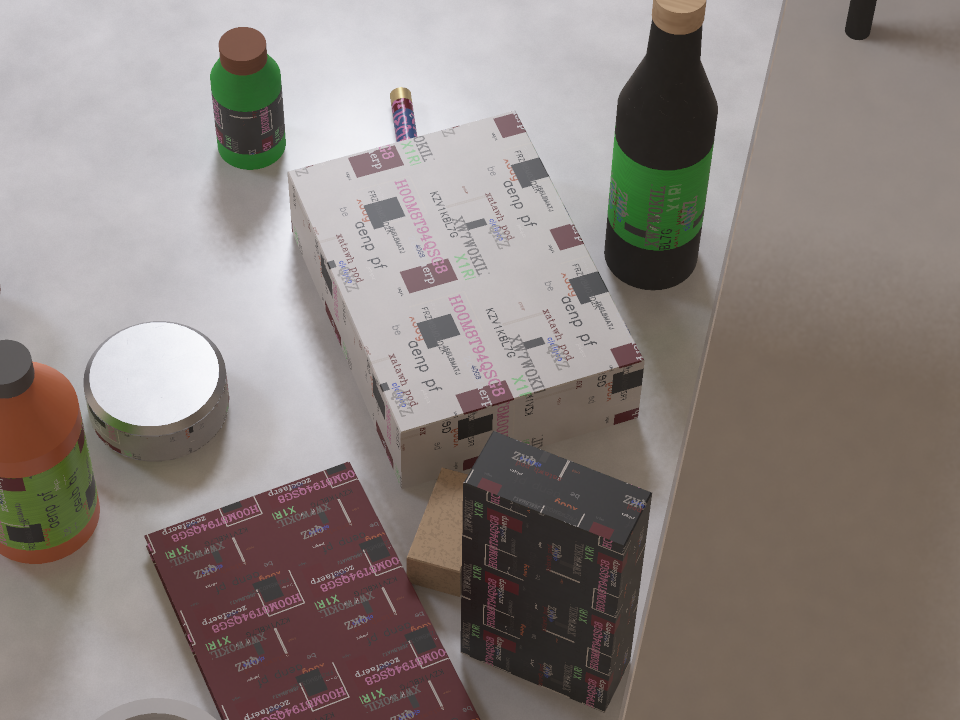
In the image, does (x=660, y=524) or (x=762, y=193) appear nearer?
(x=660, y=524)

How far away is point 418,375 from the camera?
1.387m

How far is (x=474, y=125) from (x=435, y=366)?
19.1 centimetres

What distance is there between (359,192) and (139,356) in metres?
0.171

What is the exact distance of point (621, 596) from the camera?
4.039 ft

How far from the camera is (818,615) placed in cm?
217.1

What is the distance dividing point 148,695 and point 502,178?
39.1cm

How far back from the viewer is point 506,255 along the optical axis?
1442 mm

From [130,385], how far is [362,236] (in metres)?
0.168

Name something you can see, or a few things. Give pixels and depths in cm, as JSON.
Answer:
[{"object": "can", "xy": [156, 391], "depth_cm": 140.8}]

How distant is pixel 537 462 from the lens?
1.213 metres

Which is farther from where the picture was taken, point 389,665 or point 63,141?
point 63,141

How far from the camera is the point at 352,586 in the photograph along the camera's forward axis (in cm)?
135.6

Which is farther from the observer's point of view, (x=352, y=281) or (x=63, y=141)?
(x=63, y=141)

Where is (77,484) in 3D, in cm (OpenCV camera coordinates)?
(-22.7, 7.0, 134.1)

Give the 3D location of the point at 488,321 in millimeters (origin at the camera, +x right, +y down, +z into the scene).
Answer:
(5, -23, 1412)

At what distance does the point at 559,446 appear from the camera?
4.695 ft

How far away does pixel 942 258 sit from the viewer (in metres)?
2.424
